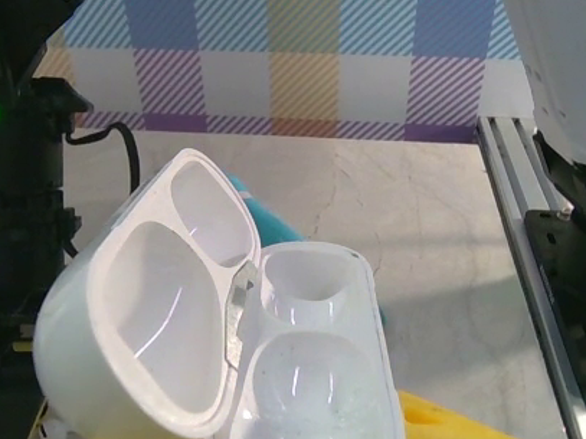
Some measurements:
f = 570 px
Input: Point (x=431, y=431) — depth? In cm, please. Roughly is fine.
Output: 7 cm.
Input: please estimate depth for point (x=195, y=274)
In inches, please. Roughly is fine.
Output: 3 in.
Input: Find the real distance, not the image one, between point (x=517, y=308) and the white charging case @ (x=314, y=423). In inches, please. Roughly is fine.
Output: 16 in.
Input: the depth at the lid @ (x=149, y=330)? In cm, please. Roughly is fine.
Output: 6 cm.
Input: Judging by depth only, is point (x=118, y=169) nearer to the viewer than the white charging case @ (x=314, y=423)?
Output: No.
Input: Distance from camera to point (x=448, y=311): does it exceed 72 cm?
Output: No.
